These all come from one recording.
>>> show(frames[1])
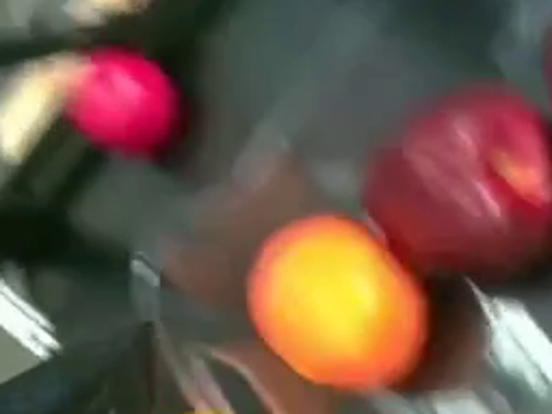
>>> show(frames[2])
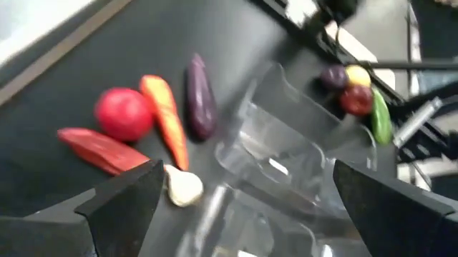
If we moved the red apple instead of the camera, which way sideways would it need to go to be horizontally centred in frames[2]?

right

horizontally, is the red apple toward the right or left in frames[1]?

right

